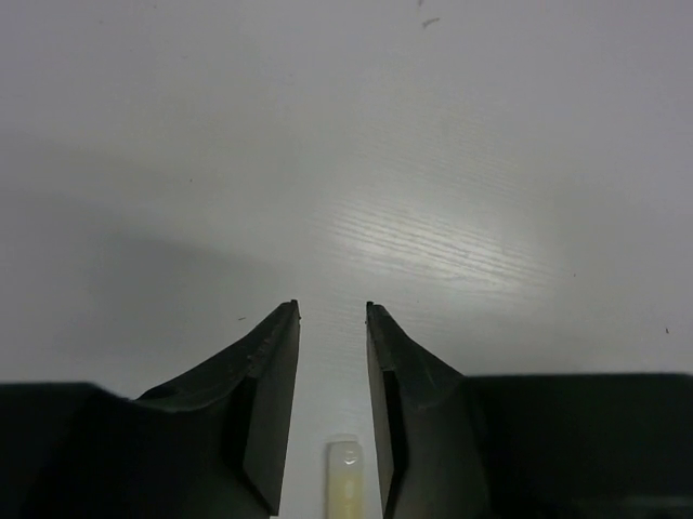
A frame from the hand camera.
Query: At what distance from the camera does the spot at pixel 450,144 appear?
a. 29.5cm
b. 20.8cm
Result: a
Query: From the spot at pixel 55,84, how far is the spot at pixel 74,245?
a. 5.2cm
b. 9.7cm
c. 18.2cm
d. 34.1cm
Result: b
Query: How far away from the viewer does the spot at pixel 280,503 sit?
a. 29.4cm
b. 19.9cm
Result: a
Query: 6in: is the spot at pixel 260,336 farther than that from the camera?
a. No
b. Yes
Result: a
